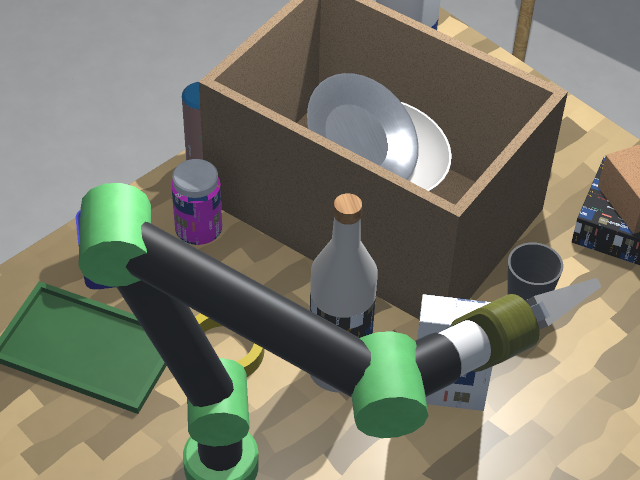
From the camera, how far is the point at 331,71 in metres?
1.969

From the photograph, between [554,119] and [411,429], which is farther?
[554,119]

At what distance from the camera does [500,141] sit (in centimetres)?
185.2

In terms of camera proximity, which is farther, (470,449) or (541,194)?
(541,194)

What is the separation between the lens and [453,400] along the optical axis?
66.19 inches

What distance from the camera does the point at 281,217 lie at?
1819mm

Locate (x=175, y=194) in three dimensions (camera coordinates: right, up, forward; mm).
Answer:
(-185, 58, 1790)

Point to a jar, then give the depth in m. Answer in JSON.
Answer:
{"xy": [197, 202], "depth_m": 1.782}

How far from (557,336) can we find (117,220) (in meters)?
0.707

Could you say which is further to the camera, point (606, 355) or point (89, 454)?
point (606, 355)

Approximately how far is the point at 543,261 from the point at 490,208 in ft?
0.397

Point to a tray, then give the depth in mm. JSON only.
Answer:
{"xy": [82, 347], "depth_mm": 1735}

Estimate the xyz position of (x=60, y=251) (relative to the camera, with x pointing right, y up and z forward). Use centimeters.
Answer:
(-34.2, -1.5, 184.0)

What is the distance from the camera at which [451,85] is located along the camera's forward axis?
1.840 m

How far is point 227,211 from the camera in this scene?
188.8cm

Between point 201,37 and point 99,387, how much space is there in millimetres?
1507

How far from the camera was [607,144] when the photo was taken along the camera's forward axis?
199.2cm

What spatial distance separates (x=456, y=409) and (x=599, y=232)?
0.327m

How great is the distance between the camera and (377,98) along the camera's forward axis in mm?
1850
